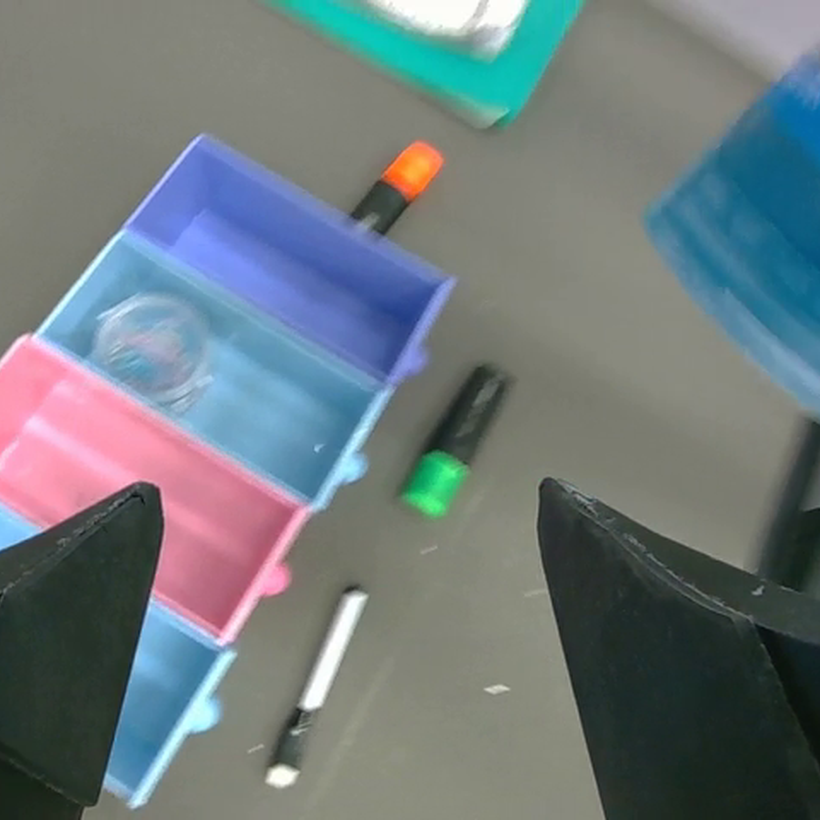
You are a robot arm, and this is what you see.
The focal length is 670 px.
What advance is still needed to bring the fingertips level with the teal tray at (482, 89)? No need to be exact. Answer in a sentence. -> For the fingertips to be even with the teal tray at (482, 89), the arm must advance 42 centimeters.
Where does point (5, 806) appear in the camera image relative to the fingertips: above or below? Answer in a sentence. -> In the camera image, point (5, 806) is below the fingertips.
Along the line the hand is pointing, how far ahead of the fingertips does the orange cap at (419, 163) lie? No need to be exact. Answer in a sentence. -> The orange cap at (419, 163) lies ahead of the gripper tips, along the gripper axis, by 35 centimeters.
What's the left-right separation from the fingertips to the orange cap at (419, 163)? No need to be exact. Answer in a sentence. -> The left-right offset of the orange cap at (419, 163) with respect to the end effector is 5 centimeters right.
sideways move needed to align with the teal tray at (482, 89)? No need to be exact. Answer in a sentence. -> The off-center distance of the teal tray at (482, 89) from the gripper centerline is 10 centimeters right.
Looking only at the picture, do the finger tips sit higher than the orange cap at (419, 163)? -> No.
